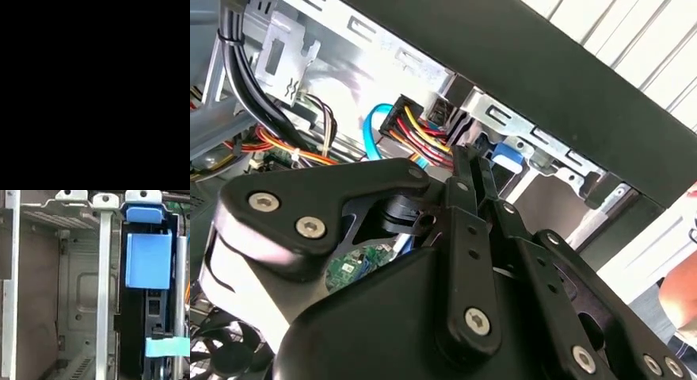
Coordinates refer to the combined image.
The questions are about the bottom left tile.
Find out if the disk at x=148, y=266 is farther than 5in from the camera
Yes.
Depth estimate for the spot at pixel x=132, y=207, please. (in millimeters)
That's 164mm.
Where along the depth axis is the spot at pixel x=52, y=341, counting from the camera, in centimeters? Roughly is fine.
It's 31cm away.
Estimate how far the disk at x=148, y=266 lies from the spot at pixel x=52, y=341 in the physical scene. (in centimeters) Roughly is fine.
I'd say 16cm.
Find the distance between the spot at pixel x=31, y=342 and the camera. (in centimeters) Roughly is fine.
Looks like 26cm.
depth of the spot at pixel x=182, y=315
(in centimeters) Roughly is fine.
Approximately 18cm.
